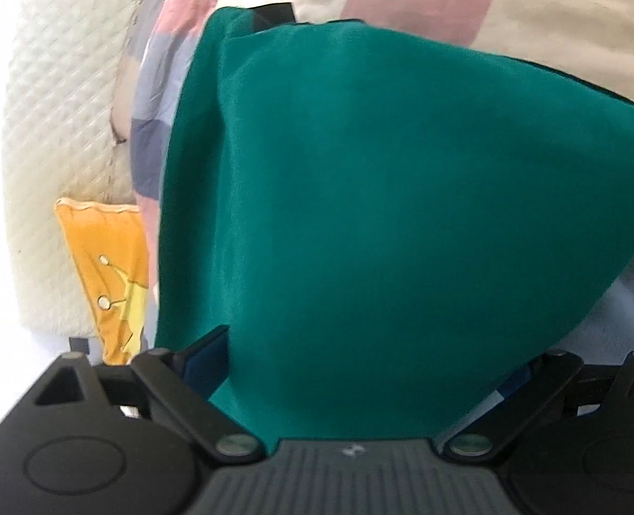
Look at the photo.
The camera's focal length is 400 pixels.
Q1. depth from camera for the spot at 108,434
(in mm) Answer in a sentence.
A1. It's about 57 millimetres away.

Q2. Which is more close to camera, the spot at 399,29 or the spot at 588,295? Answer in a sentence.
A2. The spot at 588,295 is closest.

Q3. I'd like to know which is nearer the camera: the spot at 573,43 or the spot at 361,229. Answer in a sentence.
A3. The spot at 361,229 is the nearer one.

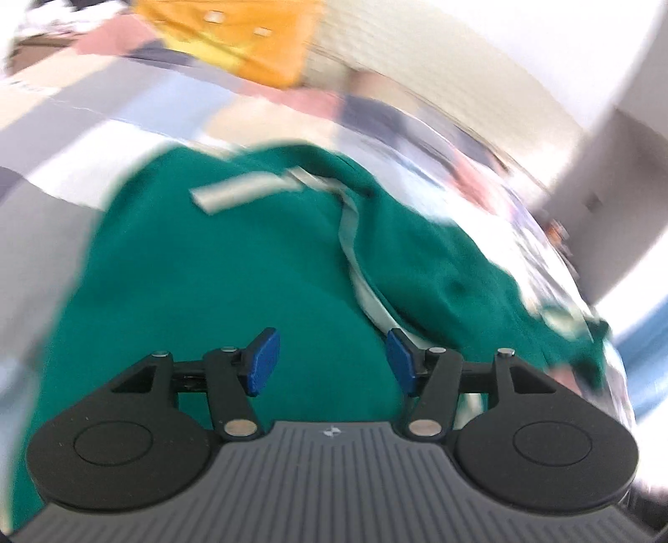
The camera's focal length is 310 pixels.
Q4. depth from camera for the spot at 591,147
(in mm) Answer in a sentence.
A4. It's about 1044 millimetres away.

Q5. Which is more close to camera, the spot at 503,331 or the spot at 532,103? Answer in a sentence.
A5. The spot at 503,331 is closest.

Q6. I'd like to know which is nearer the camera: the spot at 406,348 or the spot at 165,168. Answer in a sentence.
A6. The spot at 406,348 is the nearer one.

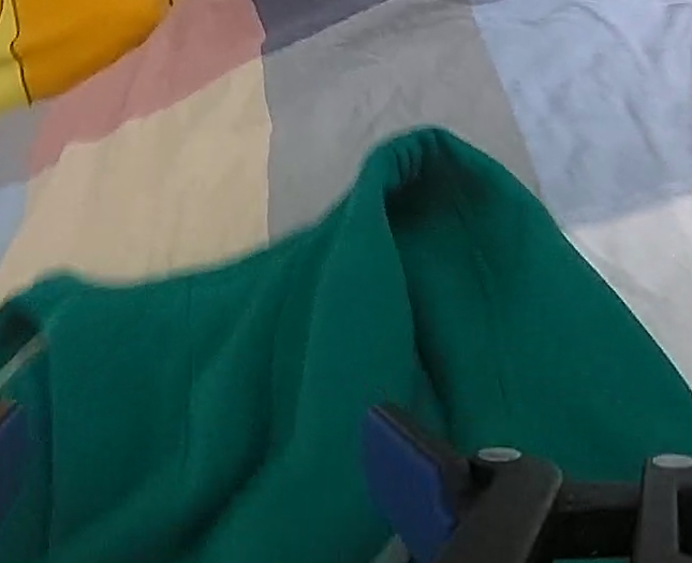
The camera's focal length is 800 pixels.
Q7. depth from camera for the spot at 661,59
(in mm) Answer in a sentence.
A7. It's about 458 millimetres away.

Q8. Which is more close to camera, the spot at 252,66 or the spot at 538,290? Answer in a sentence.
A8. The spot at 538,290 is closest.

Q9. I'd like to know which is nearer the camera: the spot at 393,473 or the spot at 183,470. Answer in a sentence.
A9. The spot at 393,473 is the nearer one.

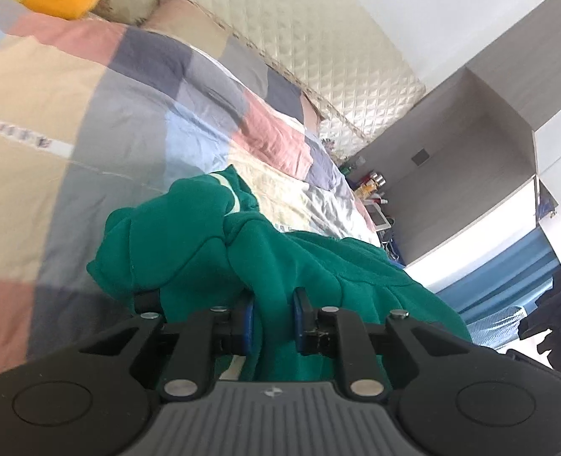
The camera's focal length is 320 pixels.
Q10. depth from camera for the spot at 290,27
(in mm) Answer in a sentence.
A10. It's about 830 millimetres away.

Q11. Which is more close to camera, the spot at 309,6 or the spot at 89,307? Answer in a sentence.
A11. The spot at 89,307 is closest.

Q12. I'd like to know which is nearer the camera: the spot at 541,280 or the spot at 302,324. Answer in a sentence.
A12. The spot at 302,324 is the nearer one.

